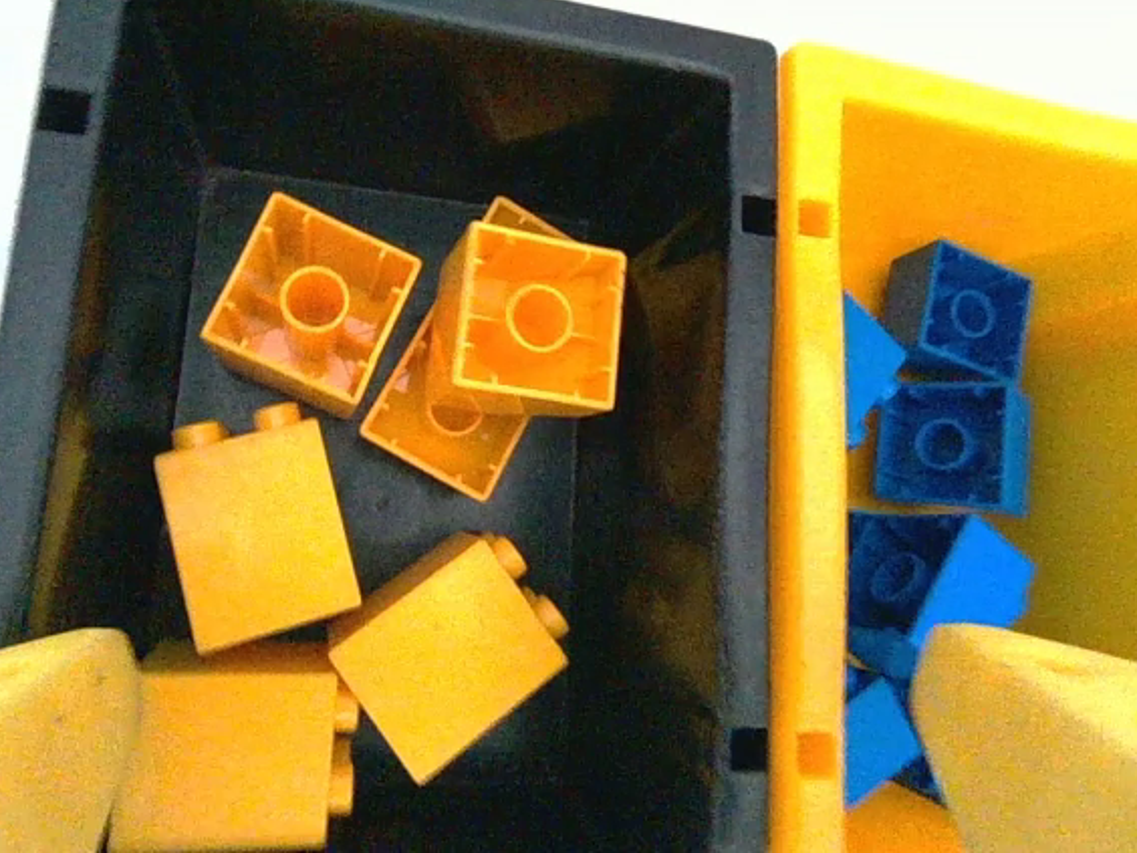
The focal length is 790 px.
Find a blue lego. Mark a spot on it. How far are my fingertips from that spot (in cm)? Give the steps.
Where the fingertips would meet: at (525, 671), depth: about 9.3 cm
Blue lego: at (958, 307), depth: about 21.7 cm
Ahead = object depth - fingertip depth = 21.7 - 9.3 = 12.4 cm
Right of the fingertips: about 12.0 cm
Down from the fingertips: about -5.3 cm
Distance = sqrt(ahead^2 + right^2 + down^2) = sqrt(12.4^2 + 12.0^2 + (-5.3)^2) = 18.1 cm
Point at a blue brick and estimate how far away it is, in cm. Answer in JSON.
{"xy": [873, 357], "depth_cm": 18.9}
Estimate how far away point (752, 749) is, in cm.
12.8
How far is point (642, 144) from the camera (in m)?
0.17
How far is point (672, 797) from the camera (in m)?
0.14
